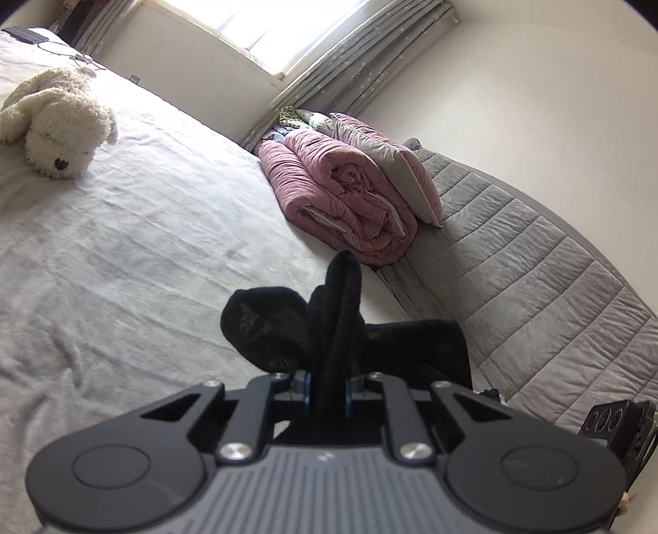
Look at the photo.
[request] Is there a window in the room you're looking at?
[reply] Yes, there is.
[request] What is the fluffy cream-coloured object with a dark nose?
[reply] It is a stuffed toy animal.
[request] Please compare the surface at (306,254) and the surface at (67,267) and say which is nearer to the camera.
[reply] The surface at (67,267)
[request] Looking at this photo, what's the depth of the surface at (446,346) (mm)? Roughly is fine.
[reply] ~234 millimeters
[request] What depth would a depth sensor at the camera report for the surface at (385,60) (mm)? Roughly is fine.
[reply] ~1992 millimeters
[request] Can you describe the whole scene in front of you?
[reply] I'm looking over a bed with a light grey sheet and a quilted grey headboard in a pale-walled room. Folded pink bedding sits by the headboard, a fluffy toy lies on the far side, and curtains hang beside a bright window. A piece of black fabric is bunched up near my gripper.
[request] The bed at (144,230) — depth (mm)? Roughly is fine.
[reply] ~361 millimeters
